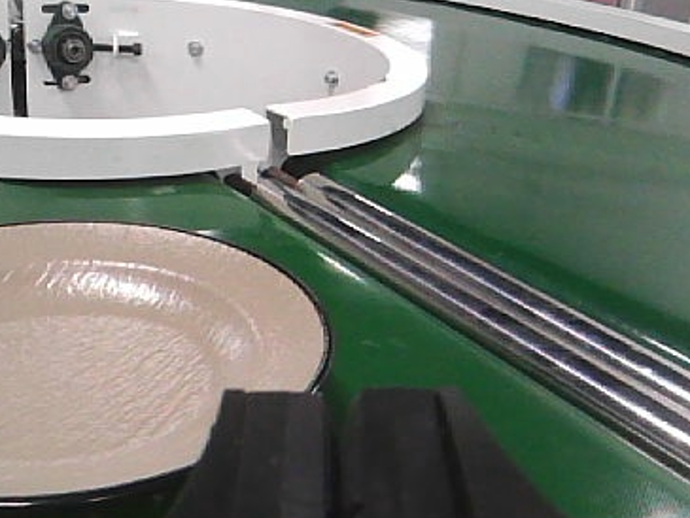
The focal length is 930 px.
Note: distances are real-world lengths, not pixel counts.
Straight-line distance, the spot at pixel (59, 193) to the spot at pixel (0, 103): 52.0 centimetres.
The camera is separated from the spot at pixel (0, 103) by 108.0 centimetres.
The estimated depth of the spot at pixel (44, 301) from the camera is 43.8 centimetres.
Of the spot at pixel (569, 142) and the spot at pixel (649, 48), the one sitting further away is the spot at pixel (649, 48).
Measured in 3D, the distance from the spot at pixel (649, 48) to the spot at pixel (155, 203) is 89.5 centimetres.
